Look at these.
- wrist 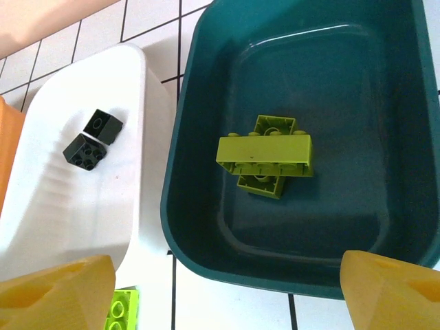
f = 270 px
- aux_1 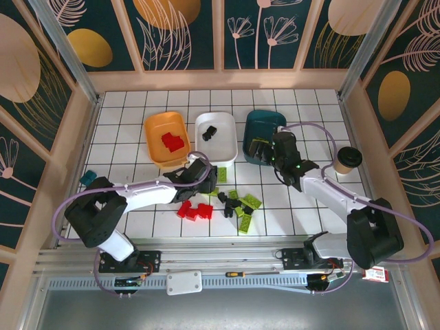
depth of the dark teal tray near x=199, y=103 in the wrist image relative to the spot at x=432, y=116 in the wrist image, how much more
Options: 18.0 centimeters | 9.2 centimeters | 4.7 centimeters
9.2 centimeters
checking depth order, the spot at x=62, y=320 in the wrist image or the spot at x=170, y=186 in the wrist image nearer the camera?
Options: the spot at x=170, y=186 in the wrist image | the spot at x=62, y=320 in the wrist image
the spot at x=62, y=320 in the wrist image
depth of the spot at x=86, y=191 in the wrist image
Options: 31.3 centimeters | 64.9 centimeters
31.3 centimeters
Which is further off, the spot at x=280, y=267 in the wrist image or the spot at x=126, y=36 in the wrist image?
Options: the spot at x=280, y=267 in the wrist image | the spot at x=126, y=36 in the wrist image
the spot at x=126, y=36 in the wrist image
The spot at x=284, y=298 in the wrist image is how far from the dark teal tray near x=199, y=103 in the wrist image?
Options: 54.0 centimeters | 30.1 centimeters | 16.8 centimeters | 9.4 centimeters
16.8 centimeters
